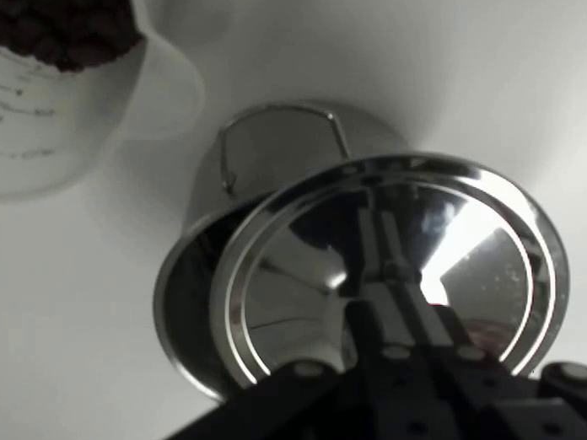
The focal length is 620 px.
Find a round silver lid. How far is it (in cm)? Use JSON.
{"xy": [478, 240], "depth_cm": 18.1}
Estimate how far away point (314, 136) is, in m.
0.227
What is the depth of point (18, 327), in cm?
29.3
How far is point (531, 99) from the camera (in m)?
0.222
